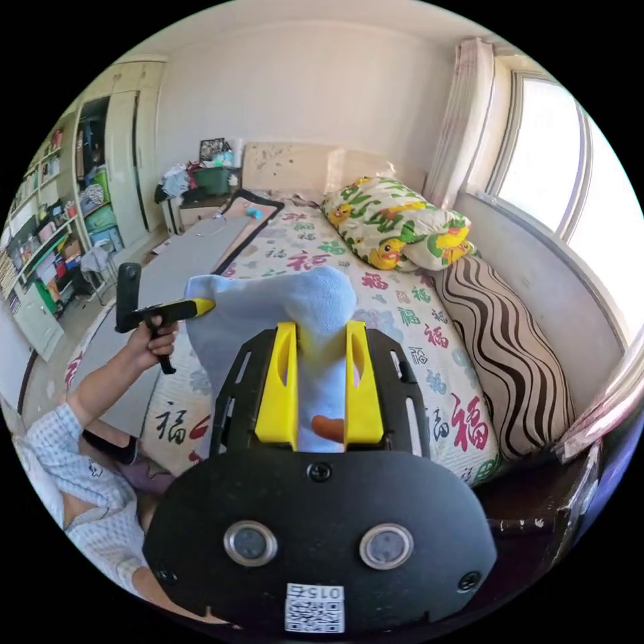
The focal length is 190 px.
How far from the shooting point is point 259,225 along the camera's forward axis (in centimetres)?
110.8

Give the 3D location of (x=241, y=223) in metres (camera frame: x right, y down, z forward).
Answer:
(-0.540, -0.687, 1.108)

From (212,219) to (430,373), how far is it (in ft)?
5.345

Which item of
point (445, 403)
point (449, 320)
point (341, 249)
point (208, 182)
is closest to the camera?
point (445, 403)

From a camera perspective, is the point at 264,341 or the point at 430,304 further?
the point at 430,304

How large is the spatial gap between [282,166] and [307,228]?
3.630ft

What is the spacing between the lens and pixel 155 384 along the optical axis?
375mm

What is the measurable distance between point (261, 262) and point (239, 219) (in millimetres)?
689

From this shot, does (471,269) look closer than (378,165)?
Yes

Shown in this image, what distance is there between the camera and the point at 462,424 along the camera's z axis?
1.337ft

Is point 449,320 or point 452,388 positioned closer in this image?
point 452,388

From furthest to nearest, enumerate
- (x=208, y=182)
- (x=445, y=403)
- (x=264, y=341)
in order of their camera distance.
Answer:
1. (x=208, y=182)
2. (x=445, y=403)
3. (x=264, y=341)

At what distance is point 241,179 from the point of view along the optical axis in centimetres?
157.6

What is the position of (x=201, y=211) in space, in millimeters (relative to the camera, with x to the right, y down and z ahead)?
(-1161, -1106, 1430)

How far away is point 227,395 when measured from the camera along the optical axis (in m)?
0.071

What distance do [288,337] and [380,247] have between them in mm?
834

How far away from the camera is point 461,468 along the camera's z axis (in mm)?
322

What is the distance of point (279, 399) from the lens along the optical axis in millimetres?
71

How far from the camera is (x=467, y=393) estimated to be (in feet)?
1.569

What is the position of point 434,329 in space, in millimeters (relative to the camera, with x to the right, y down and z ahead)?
(437, 12, 659)

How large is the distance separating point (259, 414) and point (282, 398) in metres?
0.011

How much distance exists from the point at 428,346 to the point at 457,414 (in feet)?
0.826

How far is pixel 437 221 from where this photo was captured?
2.278ft
